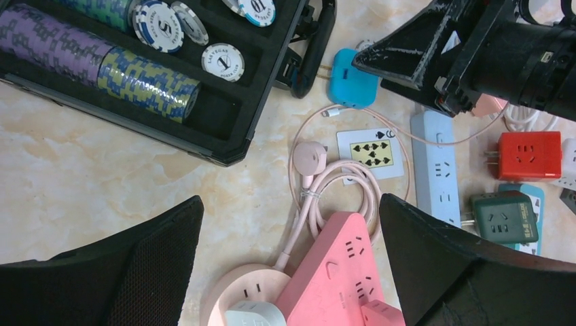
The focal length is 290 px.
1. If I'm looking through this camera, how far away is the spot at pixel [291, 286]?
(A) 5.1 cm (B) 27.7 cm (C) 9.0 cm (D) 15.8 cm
B
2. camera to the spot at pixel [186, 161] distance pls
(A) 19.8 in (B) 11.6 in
B
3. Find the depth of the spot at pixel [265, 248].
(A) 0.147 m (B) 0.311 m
B
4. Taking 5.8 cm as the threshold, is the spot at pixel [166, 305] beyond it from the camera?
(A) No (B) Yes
B
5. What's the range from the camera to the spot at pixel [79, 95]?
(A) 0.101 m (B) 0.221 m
B
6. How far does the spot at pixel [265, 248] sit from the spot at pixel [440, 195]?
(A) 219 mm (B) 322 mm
A
